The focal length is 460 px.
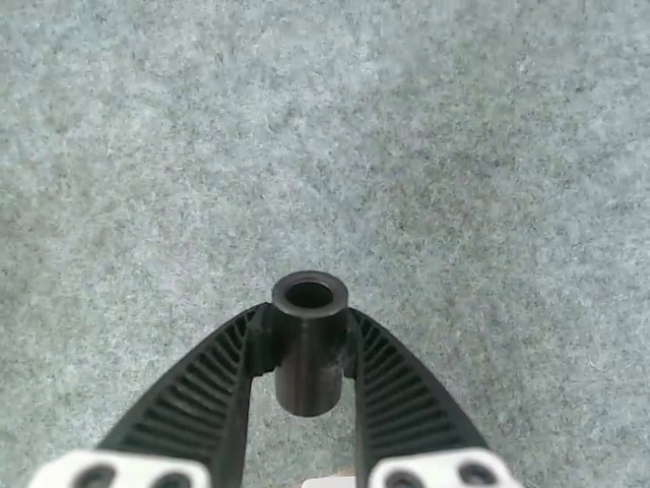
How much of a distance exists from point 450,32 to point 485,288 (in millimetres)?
133

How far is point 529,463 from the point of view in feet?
0.715

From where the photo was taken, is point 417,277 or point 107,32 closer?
point 417,277

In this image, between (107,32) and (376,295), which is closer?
(376,295)

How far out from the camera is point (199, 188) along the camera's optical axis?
0.240m

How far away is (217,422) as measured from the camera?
88 millimetres

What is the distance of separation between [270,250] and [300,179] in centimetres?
4.0

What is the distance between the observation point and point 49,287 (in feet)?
0.787

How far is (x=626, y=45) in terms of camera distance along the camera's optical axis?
23.4 centimetres

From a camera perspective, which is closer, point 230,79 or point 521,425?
point 521,425

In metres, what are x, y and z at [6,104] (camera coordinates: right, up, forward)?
(-0.180, 0.077, 0.251)

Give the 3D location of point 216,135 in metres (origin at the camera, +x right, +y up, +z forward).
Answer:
(-0.062, 0.057, 0.242)

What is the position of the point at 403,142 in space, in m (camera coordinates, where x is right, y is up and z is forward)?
(0.035, 0.052, 0.236)

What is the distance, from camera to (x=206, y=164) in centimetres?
24.1

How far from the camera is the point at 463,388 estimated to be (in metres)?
0.223

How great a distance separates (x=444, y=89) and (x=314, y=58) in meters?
0.070

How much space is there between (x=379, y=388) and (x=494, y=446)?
0.153 meters

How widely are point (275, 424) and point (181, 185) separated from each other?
13.1 cm

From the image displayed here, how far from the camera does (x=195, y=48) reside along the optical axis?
24.7cm

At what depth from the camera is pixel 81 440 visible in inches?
9.15

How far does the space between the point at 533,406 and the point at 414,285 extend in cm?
8.0
